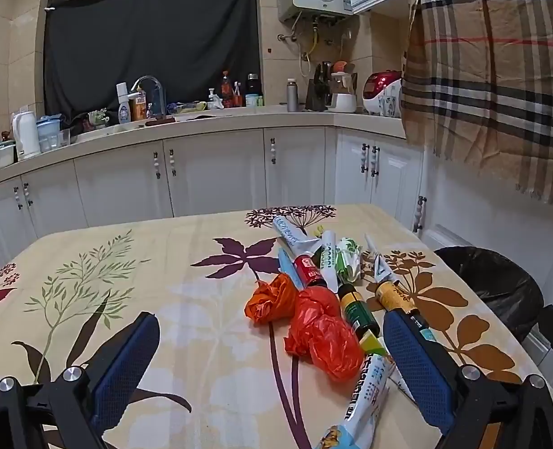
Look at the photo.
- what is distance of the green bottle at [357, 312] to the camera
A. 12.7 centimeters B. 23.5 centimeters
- B
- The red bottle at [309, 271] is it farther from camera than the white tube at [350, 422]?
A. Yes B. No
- A
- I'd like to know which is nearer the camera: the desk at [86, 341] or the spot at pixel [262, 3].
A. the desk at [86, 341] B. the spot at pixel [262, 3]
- A
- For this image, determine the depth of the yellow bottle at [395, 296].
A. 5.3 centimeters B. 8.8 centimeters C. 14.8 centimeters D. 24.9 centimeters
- D
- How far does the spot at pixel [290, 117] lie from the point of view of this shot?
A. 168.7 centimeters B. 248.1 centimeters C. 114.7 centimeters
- C
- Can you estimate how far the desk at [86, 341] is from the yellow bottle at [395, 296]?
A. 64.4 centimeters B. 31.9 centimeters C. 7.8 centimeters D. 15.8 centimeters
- B
